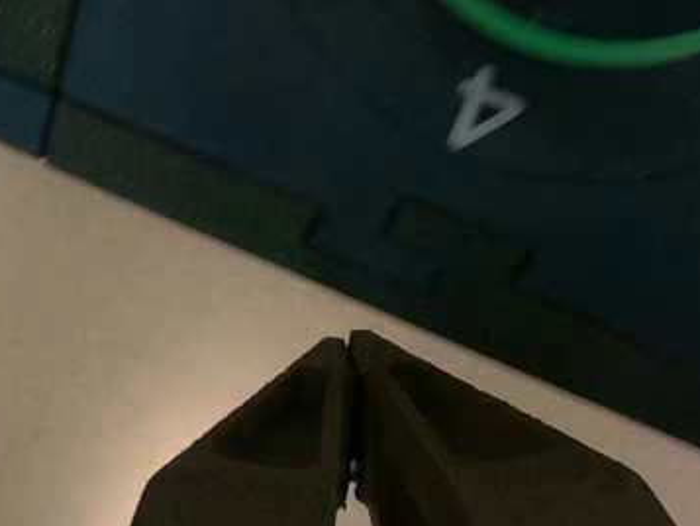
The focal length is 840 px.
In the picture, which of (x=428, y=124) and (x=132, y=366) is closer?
(x=428, y=124)

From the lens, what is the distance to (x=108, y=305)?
21.8cm

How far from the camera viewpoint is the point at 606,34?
0.07m

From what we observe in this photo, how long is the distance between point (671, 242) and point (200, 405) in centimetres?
15.5

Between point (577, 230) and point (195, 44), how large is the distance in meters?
0.05

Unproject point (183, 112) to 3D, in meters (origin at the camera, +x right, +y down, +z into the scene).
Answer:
(-0.021, -0.019, 0.101)

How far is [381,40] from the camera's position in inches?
3.67

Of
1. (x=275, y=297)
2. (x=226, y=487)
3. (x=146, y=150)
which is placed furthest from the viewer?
(x=275, y=297)

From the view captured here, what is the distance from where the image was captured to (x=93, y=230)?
210 mm

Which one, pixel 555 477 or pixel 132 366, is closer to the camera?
pixel 555 477

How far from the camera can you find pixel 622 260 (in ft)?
0.32

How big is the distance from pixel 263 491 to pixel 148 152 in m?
0.05

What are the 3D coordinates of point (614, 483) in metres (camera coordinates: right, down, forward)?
(0.026, 0.022, 0.085)

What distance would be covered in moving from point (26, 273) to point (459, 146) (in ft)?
0.52

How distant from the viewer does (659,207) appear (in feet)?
0.31

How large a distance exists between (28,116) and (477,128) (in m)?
0.06

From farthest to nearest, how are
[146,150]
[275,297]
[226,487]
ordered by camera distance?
1. [275,297]
2. [146,150]
3. [226,487]

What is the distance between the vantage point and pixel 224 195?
0.10 metres

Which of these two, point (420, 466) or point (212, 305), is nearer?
point (420, 466)

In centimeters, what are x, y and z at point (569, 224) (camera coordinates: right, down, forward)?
(2.5, -0.5, 9.8)

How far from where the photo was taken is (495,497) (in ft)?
0.27

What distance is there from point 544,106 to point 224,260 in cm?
12.7

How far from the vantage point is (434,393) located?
0.11 m
